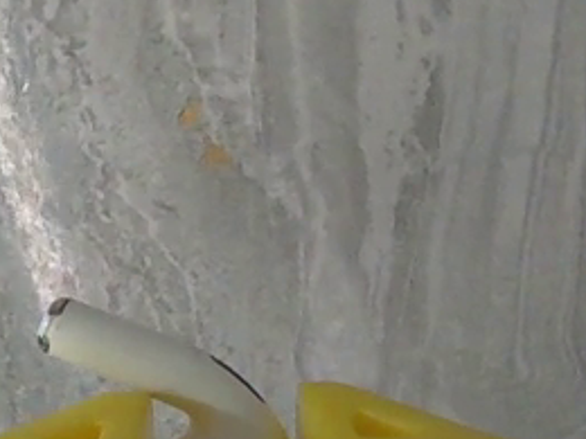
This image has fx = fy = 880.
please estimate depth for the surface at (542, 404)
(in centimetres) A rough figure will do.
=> Roughly 15 centimetres from the viewpoint.
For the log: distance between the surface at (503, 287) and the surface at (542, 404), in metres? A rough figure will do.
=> About 0.02 metres.
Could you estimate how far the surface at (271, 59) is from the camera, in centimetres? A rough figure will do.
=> I'd say 13 centimetres.
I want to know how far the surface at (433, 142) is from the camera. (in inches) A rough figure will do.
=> The surface at (433, 142) sits about 5 inches away.
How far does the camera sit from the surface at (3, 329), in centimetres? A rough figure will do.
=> Approximately 15 centimetres.
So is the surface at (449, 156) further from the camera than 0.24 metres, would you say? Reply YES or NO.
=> NO
